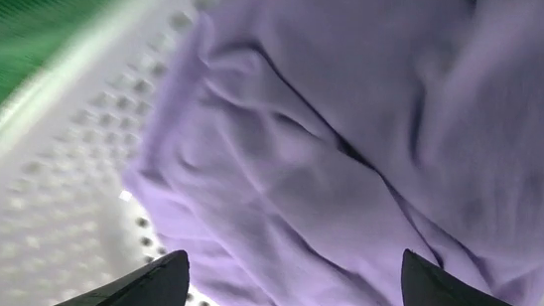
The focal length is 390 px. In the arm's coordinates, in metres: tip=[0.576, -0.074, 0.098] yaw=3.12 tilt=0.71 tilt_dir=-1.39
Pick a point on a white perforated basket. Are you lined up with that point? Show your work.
White perforated basket: pixel (64, 230)
Going straight down, the gripper lands at: (303, 244)
Gap right in the image ≈ -0.144 m
Gap up in the image ≈ -0.006 m, after correcting for the viewing angle (in raw pixels, the point is above the landing spot)
Image right, in the arm's axes = (cos(yaw), sin(yaw)) = (cos(3.12), sin(3.12)) = (-1.000, 0.022)
Image up, in the arm's axes = (-sin(yaw), cos(yaw)) = (-0.022, -1.000)
Move = gap right * image right + gap up * image up = -0.144 * (-1.000, 0.022) + (-0.006) * (-0.022, -1.000) = (0.144, 0.003) m
Goal = tip + move = (0.576, -0.074) + (0.144, 0.003) = (0.720, -0.071) m
Distance to move = sqrt(0.144^2 + 0.003^2) = 0.144 m
Lined up (within 0.02 m)? 0.144 >= 0.02, so no
